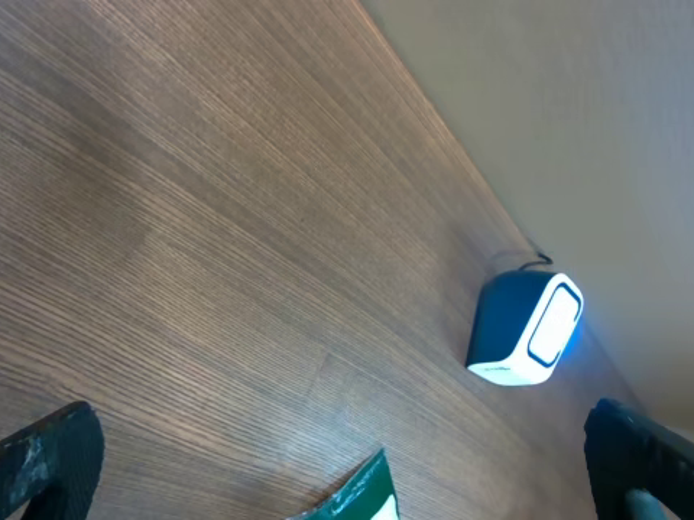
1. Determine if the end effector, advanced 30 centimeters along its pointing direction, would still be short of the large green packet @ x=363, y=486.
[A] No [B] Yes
A
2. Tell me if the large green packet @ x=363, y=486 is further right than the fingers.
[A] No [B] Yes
B
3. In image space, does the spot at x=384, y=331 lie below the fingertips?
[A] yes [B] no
B
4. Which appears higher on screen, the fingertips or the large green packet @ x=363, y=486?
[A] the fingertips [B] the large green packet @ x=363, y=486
A
